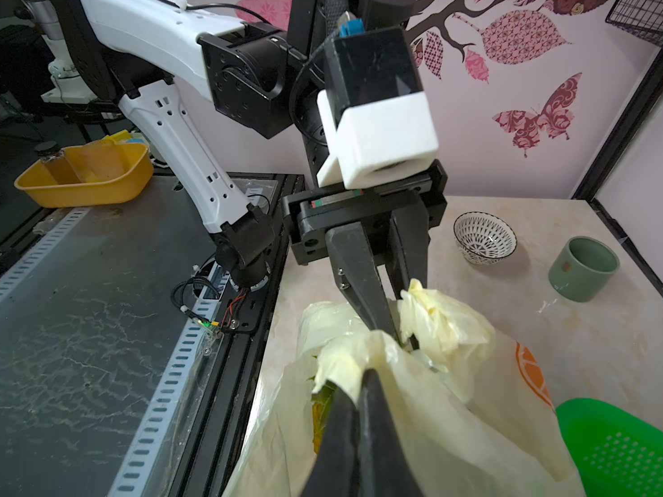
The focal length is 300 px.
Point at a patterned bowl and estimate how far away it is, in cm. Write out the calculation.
Location: (484, 237)
Endpoints: (473, 212), (497, 261)
Size in the image = sqrt((497 - 473)**2 + (261 - 212)**2) = 55 px
Actual size ~ 10.2 cm
Distance from the camera = focal length * actual size / size in the image = 300 * 10.2 / 55 = 55.6 cm
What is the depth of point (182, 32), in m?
0.250
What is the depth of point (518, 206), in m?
0.722
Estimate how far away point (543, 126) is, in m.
0.679
